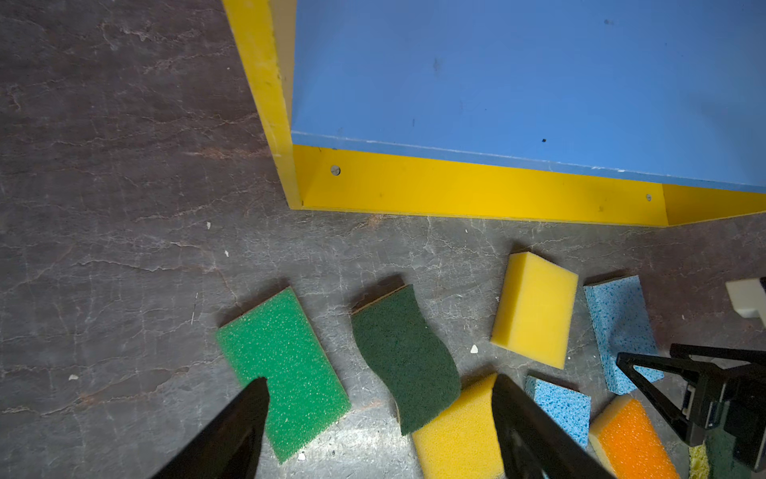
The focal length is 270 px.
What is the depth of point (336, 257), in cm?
27.0
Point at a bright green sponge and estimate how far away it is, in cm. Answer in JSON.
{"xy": [286, 369], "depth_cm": 22.7}
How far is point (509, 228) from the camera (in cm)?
32.3
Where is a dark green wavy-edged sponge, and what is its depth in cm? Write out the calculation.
Location: (403, 356)
Endpoints: (378, 299), (436, 415)
Size in pixels = √((436 − 378)² + (415 − 299)²) = 130 px
True size ≈ 11.3 cm
Distance = focal length × true size / size in pixels = 270 × 11.3 / 130 = 23.5 cm
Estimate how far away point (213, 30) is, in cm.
27.2
